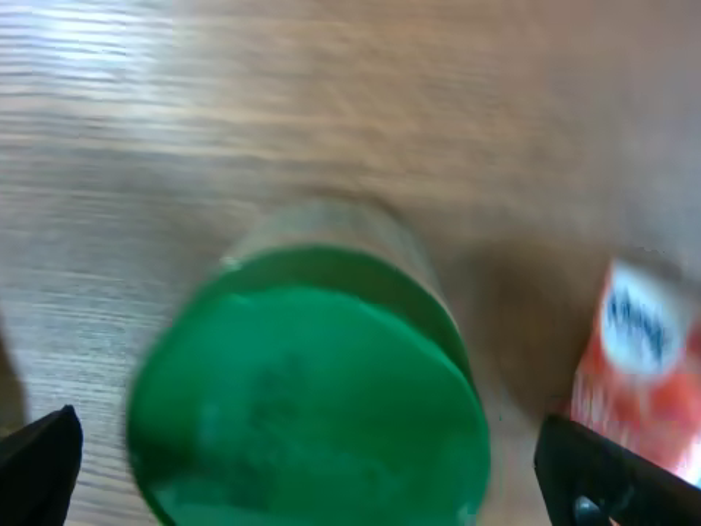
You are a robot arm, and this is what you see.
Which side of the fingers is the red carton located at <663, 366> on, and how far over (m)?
Right by 0.088 meters.
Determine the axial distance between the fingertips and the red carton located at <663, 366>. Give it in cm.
Approximately 2.3 centimeters.
